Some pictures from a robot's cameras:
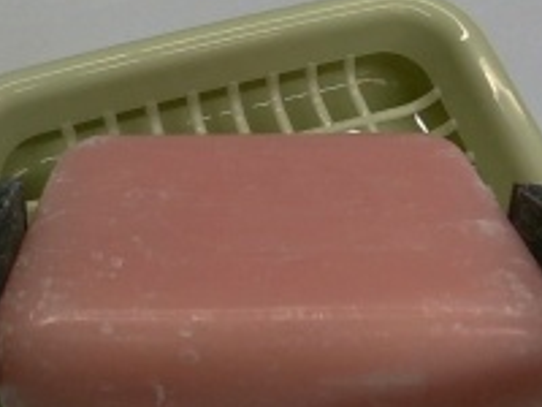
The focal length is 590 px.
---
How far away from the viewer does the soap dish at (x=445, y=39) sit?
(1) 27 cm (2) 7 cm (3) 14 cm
(3) 14 cm
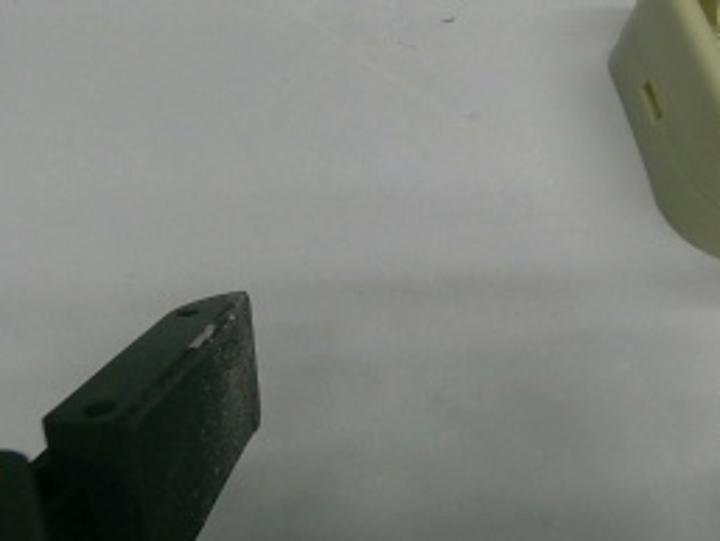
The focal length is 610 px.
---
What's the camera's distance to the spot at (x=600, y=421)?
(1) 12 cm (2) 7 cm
(1) 12 cm
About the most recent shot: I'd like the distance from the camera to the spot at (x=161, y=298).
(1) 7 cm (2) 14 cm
(2) 14 cm
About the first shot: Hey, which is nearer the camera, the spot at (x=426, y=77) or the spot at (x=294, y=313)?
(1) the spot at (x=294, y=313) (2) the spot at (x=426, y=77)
(1) the spot at (x=294, y=313)
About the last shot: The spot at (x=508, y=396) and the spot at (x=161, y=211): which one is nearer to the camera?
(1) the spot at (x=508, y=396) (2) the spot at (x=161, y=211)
(1) the spot at (x=508, y=396)
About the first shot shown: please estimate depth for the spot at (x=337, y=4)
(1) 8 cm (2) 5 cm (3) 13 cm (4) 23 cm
(3) 13 cm
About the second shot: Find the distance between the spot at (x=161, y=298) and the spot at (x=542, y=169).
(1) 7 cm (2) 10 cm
(2) 10 cm
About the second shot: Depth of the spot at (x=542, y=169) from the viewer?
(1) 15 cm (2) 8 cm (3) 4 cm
(1) 15 cm
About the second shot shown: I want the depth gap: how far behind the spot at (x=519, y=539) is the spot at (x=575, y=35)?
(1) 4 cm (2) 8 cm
(2) 8 cm
